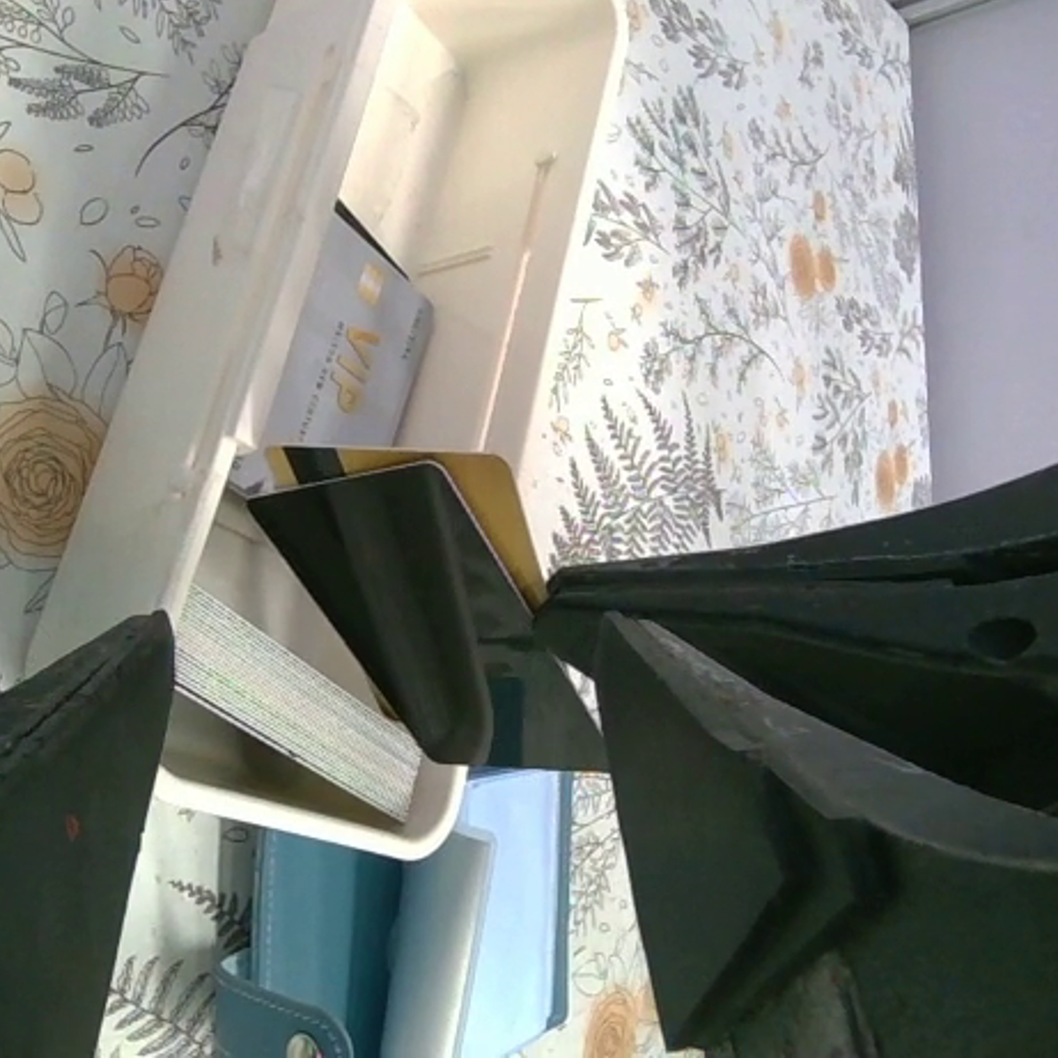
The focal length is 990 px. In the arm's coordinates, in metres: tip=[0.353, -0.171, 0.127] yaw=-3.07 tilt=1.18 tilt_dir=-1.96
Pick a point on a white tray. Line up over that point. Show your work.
White tray: at (184, 393)
Going straight down, the gripper lands at: (27, 634)
Offset right in the picture ~ 0.016 m
Offset up in the picture ~ 0.053 m
Picture right, in the arm's axes = (cos(yaw), sin(yaw)) = (cos(-3.07), sin(-3.07)) = (-0.997, -0.072)
Picture up, in the arm's axes = (-sin(yaw), cos(yaw)) = (0.072, -0.997)
Move = offset right * picture right + offset up * picture up = 0.016 * (-0.997, -0.072) + 0.053 * (0.072, -0.997) = (-0.012, -0.054) m
New position = tip + move = (0.353, -0.171) + (-0.012, -0.054) = (0.341, -0.225) m
Distance to move = sqrt((-0.012)**2 + (-0.054)**2) = 0.055 m
Lined up before moving (within 0.02 m)? 0.055 >= 0.02, so no
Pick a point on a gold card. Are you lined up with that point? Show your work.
Gold card: at (487, 496)
Going straight down, the gripper lands at: (27, 634)
Offset right in the picture ~ 0.032 m
Offset up in the picture ~ 0.026 m
Picture right, in the arm's axes = (cos(yaw), sin(yaw)) = (cos(-3.07), sin(-3.07)) = (-0.997, -0.072)
Picture up, in the arm's axes = (-sin(yaw), cos(yaw)) = (0.072, -0.997)
Move = offset right * picture right + offset up * picture up = 0.032 * (-0.997, -0.072) + 0.026 * (0.072, -0.997) = (-0.030, -0.028) m
New position = tip + move = (0.353, -0.171) + (-0.030, -0.028) = (0.323, -0.199) m
Distance to move = sqrt((-0.030)**2 + (-0.028)**2) = 0.041 m
Lined up (within 0.02 m)? 0.041 >= 0.02, so no
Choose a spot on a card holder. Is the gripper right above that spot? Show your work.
Card holder: at (333, 944)
Going straight down, the gripper lands at: (27, 634)
Offset right in the picture ~ 0.088 m
Offset up in the picture ~ -0.087 m
Picture right, in the arm's axes = (cos(yaw), sin(yaw)) = (cos(-3.07), sin(-3.07)) = (-0.997, -0.072)
Picture up, in the arm's axes = (-sin(yaw), cos(yaw)) = (0.072, -0.997)
Move = offset right * picture right + offset up * picture up = 0.088 * (-0.997, -0.072) + (-0.087) * (0.072, -0.997) = (-0.094, 0.080) m
New position = tip + move = (0.353, -0.171) + (-0.094, 0.080) = (0.259, -0.091) m
Distance to move = sqrt((-0.094)**2 + 0.080**2) = 0.123 m
Lined up (within 0.02 m)? 0.123 >= 0.02, so no
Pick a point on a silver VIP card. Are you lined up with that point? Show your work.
Silver VIP card: at (356, 359)
Going straight down, the gripper lands at: (27, 634)
Offset right in the picture ~ 0.086 m
Offset up in the picture ~ 0.078 m
Picture right, in the arm's axes = (cos(yaw), sin(yaw)) = (cos(-3.07), sin(-3.07)) = (-0.997, -0.072)
Picture up, in the arm's axes = (-sin(yaw), cos(yaw)) = (0.072, -0.997)
Move = offset right * picture right + offset up * picture up = 0.086 * (-0.997, -0.072) + 0.078 * (0.072, -0.997) = (-0.080, -0.084) m
New position = tip + move = (0.353, -0.171) + (-0.080, -0.084) = (0.273, -0.255) m
Distance to move = sqrt((-0.080)**2 + (-0.084)**2) = 0.116 m
Lined up (within 0.02 m)? 0.116 >= 0.02, so no
